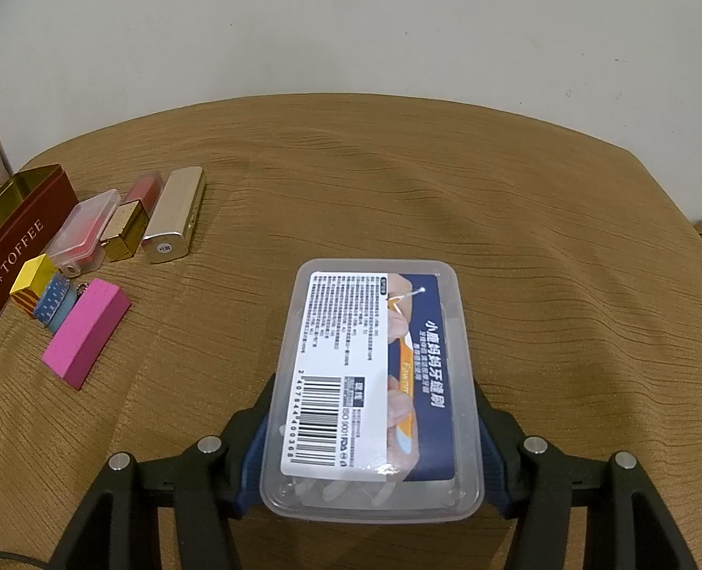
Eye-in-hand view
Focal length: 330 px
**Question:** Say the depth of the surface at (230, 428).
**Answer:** Close to 3.1 inches.

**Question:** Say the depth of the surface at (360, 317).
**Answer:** Close to 3.7 inches.

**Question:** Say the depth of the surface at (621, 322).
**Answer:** Close to 5.3 inches.

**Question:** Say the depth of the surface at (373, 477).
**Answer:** Close to 2.6 inches.

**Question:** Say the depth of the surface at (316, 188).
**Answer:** Close to 8.6 inches.

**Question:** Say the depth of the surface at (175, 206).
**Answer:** Close to 7.5 inches.

